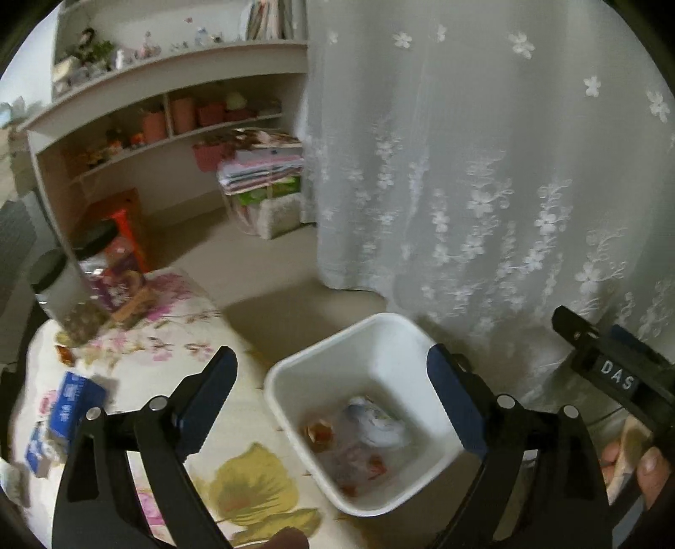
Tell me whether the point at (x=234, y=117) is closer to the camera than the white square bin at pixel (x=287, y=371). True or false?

false

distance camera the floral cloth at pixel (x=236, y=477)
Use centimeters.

Approximately 20.2 centimeters.

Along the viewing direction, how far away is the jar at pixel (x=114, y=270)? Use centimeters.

It's roughly 28.8 centimeters from the lens.

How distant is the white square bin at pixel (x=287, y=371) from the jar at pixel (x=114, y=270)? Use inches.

I get 11.9 inches.

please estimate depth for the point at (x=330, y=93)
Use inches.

17.2 inches from the camera.

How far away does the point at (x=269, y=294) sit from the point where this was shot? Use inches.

About 30.5 inches from the camera.

